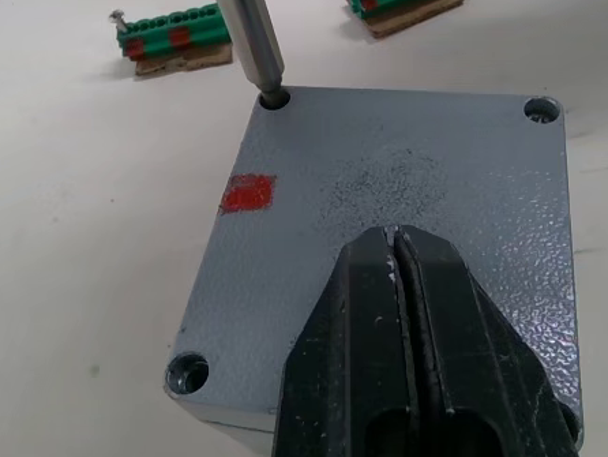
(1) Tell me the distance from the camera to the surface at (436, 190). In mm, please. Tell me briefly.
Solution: 109 millimetres, roughly.
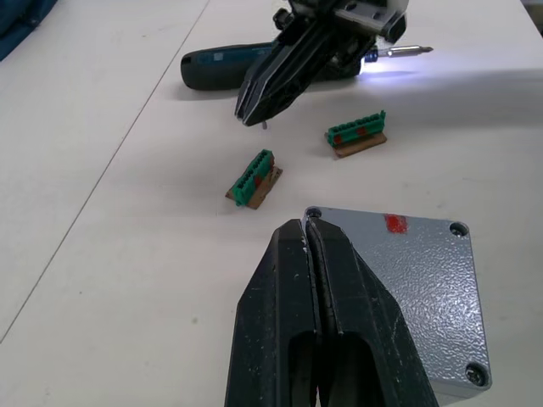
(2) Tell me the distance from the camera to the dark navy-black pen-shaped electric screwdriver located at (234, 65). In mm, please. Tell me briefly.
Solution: 322 millimetres, roughly.
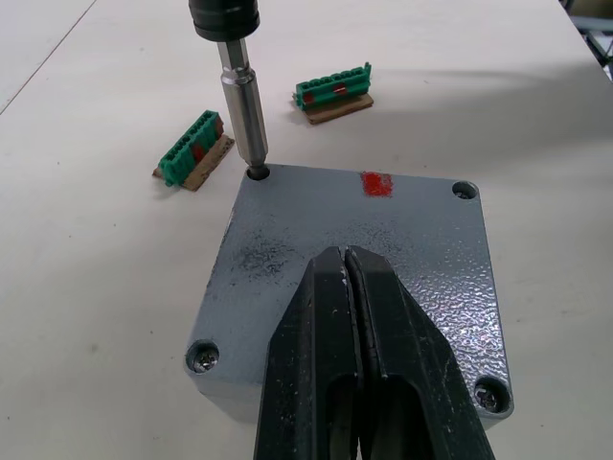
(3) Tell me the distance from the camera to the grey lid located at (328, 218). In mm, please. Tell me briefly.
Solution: 114 millimetres, roughly.
